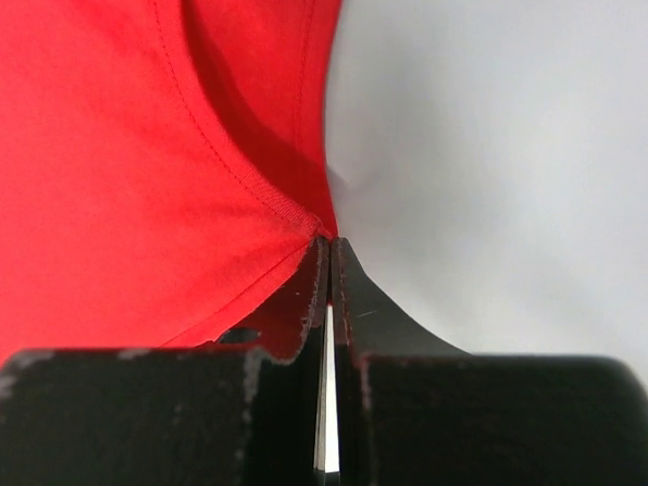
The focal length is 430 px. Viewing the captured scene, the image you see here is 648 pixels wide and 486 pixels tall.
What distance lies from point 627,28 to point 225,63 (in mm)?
131

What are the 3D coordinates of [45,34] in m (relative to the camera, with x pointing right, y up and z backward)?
(-0.106, 0.080, -0.163)

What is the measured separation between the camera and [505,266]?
6.23 inches

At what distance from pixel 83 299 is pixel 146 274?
4.0 centimetres

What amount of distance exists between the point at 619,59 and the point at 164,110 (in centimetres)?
15.9

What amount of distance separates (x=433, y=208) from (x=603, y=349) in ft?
0.276

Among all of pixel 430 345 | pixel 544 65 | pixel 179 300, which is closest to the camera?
pixel 430 345

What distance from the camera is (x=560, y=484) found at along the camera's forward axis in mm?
27

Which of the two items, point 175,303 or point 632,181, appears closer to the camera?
point 632,181

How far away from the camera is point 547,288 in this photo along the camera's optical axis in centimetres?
15.6

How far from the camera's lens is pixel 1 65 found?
0.169 meters

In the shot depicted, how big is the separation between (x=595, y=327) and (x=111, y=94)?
0.208 metres

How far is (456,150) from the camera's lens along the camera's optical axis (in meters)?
0.151

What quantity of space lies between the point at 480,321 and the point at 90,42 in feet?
0.615

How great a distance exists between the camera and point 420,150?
6.11 inches

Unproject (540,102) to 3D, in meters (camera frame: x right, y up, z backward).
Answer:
(0.071, 0.046, -0.137)

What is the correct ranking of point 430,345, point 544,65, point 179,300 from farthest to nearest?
1. point 179,300
2. point 544,65
3. point 430,345

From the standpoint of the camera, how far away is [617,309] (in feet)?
0.491

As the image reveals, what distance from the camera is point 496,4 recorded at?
0.132 metres

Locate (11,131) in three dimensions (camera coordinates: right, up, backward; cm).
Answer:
(-13.1, 4.7, -17.9)

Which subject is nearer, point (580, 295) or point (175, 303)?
point (580, 295)

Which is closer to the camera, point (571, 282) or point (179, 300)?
point (571, 282)

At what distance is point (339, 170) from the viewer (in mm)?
168
